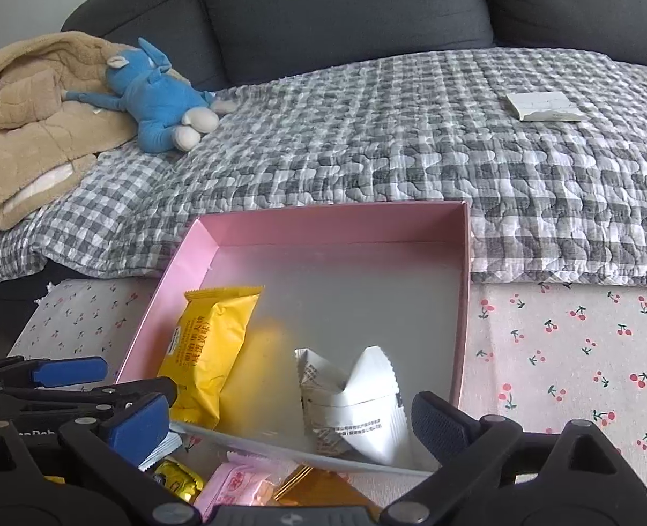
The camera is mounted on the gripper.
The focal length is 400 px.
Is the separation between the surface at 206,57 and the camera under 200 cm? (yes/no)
yes
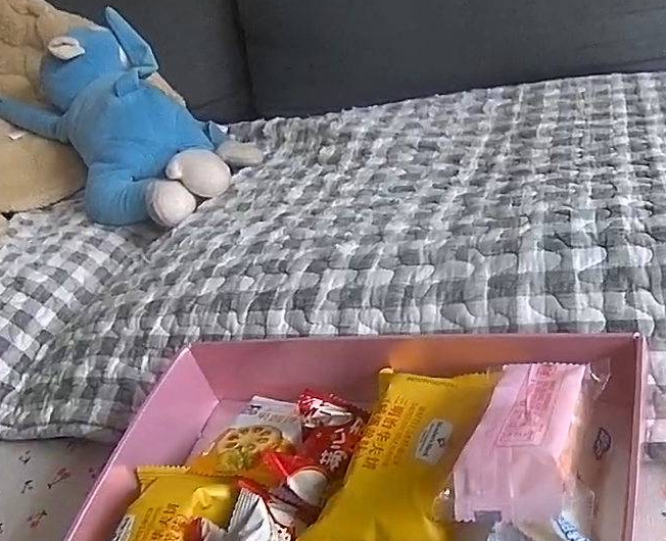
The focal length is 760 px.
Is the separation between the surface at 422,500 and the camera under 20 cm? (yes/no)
no
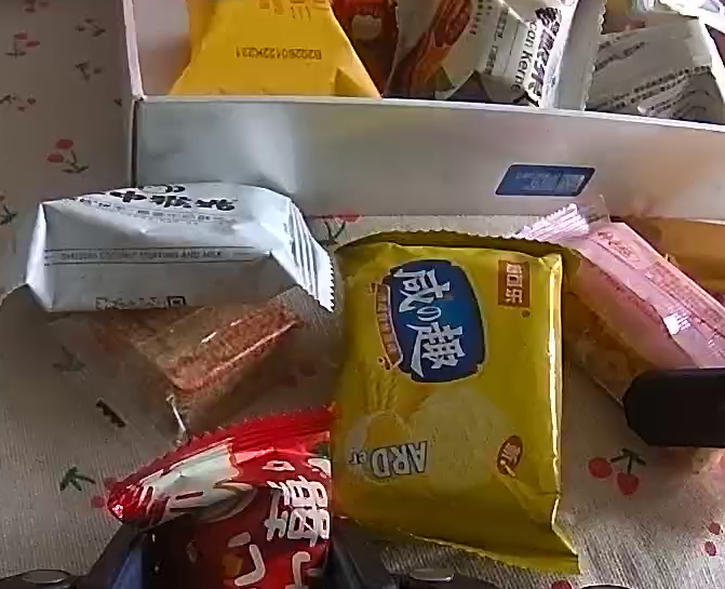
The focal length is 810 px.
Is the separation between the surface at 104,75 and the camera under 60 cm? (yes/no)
yes
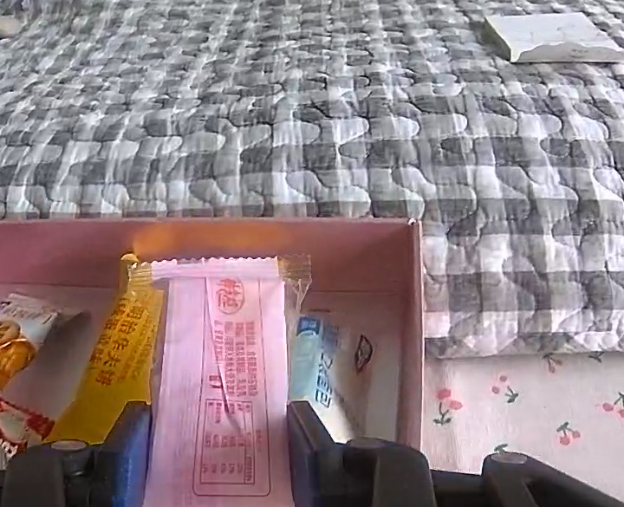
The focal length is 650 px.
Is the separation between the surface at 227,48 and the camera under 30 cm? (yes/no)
no
